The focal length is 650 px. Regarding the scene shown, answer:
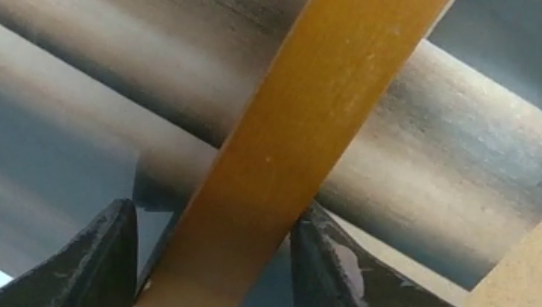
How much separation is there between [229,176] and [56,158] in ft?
0.171

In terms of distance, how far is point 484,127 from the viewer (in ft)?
0.457

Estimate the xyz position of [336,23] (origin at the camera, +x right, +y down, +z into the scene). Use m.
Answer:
(0.011, -0.022, 0.108)

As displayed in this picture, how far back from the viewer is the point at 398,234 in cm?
15.2

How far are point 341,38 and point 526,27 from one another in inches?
1.69

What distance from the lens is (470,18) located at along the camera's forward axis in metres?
0.129

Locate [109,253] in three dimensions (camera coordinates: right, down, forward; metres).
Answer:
(-0.028, 0.017, 0.109)

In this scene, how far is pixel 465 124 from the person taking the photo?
0.457ft

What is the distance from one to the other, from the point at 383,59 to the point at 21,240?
0.348 feet

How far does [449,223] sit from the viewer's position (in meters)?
0.150

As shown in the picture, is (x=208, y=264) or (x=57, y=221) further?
(x=57, y=221)

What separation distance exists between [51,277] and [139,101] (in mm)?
57

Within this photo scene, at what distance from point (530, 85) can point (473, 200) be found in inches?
1.13

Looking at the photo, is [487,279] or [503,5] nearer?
[503,5]

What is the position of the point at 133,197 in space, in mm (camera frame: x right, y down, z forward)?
(-33, 11, 155)

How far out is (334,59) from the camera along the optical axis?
111 mm

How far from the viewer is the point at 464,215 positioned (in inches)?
5.89

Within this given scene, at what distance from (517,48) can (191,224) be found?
0.073m

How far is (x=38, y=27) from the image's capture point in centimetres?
13.8

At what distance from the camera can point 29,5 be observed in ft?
0.446
